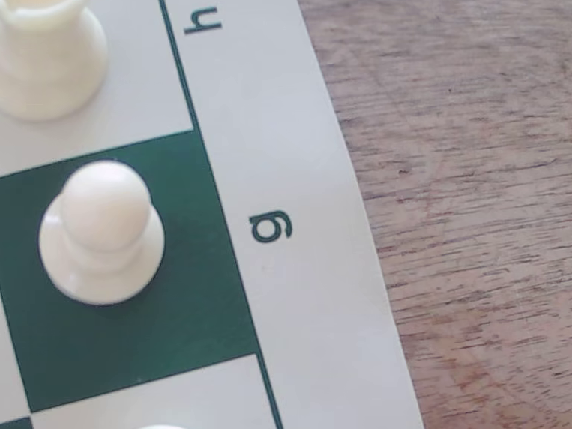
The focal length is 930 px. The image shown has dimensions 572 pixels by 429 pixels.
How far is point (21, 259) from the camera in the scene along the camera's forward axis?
5.53 inches

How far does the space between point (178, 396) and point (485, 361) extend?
0.173ft

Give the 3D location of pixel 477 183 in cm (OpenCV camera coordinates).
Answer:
(3.4, -0.6, 16.2)

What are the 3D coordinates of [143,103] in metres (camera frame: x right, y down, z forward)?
(-0.023, -0.019, 0.151)

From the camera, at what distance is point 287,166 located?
15.4 cm

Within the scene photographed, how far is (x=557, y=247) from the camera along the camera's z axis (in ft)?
0.53

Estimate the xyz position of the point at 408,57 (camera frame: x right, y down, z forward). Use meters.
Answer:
(0.022, -0.029, 0.165)

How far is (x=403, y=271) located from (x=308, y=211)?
1.9cm

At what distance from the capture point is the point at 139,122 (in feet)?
0.49

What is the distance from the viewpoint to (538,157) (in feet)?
0.55

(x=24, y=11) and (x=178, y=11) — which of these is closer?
(x=24, y=11)

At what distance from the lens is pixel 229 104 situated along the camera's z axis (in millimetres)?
155

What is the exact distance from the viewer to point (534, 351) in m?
0.16

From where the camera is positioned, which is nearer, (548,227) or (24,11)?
(24,11)

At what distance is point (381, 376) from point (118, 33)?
0.238 feet

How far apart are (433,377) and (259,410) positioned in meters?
0.03

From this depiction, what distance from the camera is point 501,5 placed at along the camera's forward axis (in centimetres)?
17.3

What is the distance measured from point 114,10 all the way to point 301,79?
0.04 metres

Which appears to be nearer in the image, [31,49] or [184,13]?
[31,49]

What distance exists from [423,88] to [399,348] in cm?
4.7

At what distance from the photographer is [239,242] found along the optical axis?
0.15 meters
